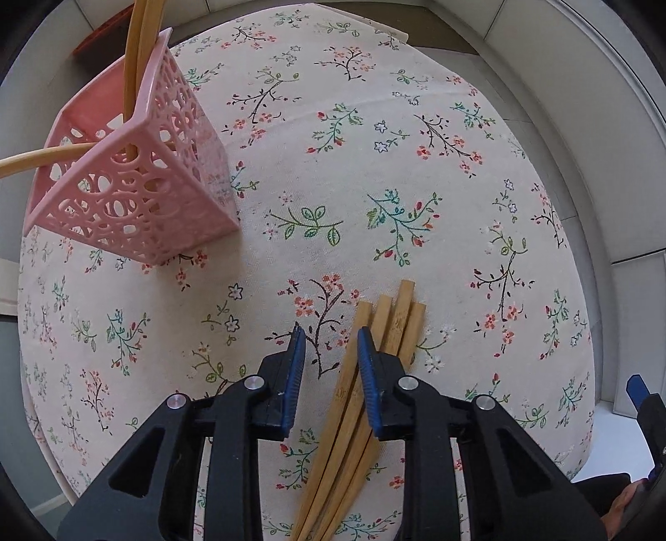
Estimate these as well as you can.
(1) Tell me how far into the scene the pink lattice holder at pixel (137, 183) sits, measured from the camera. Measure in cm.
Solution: 6.7 centimeters.
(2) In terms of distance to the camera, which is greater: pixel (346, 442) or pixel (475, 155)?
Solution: Pixel (475, 155).
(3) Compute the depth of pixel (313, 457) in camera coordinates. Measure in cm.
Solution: 12.5 centimeters.
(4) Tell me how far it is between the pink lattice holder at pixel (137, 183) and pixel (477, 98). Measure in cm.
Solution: 26.0 centimeters.
